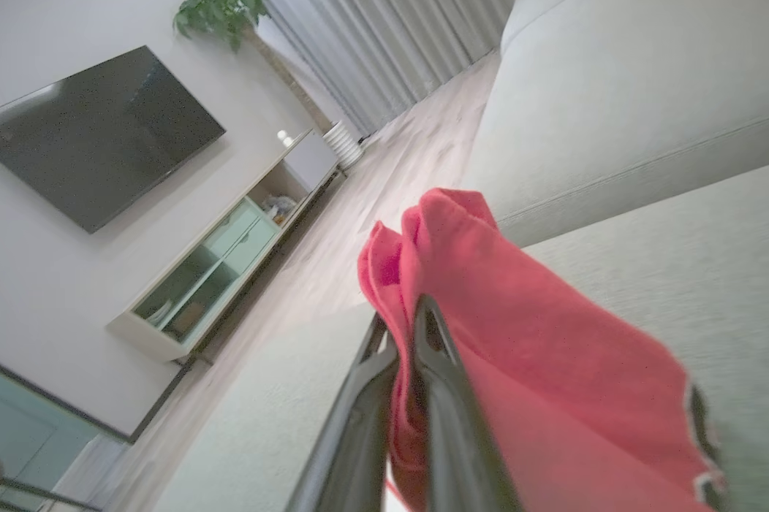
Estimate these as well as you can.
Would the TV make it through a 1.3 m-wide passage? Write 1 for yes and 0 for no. 1
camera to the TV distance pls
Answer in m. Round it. 2.0 m.
